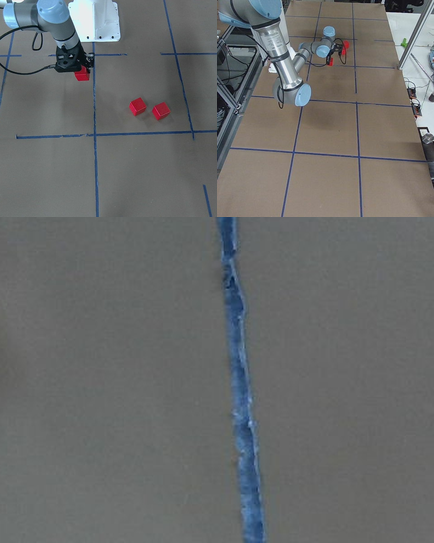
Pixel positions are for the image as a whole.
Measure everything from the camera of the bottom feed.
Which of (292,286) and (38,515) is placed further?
(38,515)

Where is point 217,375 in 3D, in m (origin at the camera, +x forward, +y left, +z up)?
(0.246, 0.000, 0.002)

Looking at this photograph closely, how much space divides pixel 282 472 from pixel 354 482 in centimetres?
3.1

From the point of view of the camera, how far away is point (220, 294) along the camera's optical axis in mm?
245

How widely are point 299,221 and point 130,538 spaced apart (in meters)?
0.159

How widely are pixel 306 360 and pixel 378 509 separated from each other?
69mm

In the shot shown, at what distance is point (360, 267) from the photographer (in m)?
0.227

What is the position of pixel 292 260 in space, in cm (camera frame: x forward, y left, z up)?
(23.5, -3.2, 5.0)

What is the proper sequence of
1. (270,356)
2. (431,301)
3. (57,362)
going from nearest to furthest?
(431,301) → (270,356) → (57,362)

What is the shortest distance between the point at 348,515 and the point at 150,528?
8.9 cm

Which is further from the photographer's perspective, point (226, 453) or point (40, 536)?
point (40, 536)

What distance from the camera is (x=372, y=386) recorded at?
226 mm

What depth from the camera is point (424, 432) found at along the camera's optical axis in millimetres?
220

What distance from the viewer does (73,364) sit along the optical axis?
10.51 inches

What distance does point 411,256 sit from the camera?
0.724 ft

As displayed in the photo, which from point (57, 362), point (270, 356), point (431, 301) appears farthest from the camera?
point (57, 362)

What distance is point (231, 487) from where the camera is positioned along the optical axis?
0.244 meters

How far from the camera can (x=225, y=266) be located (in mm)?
244

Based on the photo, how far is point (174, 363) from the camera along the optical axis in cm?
25.2

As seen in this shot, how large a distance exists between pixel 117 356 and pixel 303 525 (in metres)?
0.111

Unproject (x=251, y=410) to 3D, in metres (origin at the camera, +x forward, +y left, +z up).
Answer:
(0.241, -0.015, -0.013)

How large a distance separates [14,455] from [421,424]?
0.188 meters
